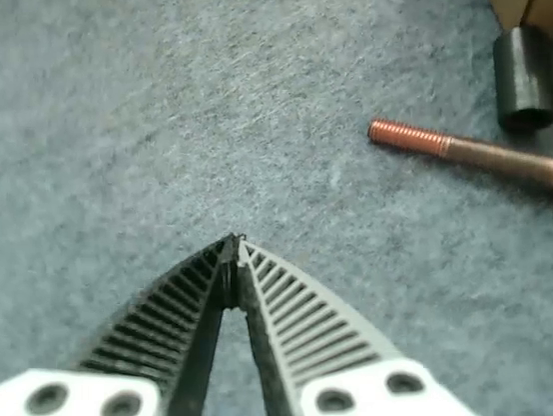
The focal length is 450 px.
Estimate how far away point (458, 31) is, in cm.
18.4
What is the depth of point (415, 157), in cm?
16.9
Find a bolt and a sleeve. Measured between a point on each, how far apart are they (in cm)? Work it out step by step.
Bolt: at (472, 150), depth: about 15.5 cm
Sleeve: at (525, 76), depth: about 15.5 cm
Gap in the image plane: about 3.1 cm
Depth gap = 15.5 - 15.5 = 0.0 cm
Distance = sqrt(gap in the image plane^2 + depth gap^2) = sqrt(3.1^2 + 0.0^2) = 3.1 cm
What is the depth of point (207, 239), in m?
0.181
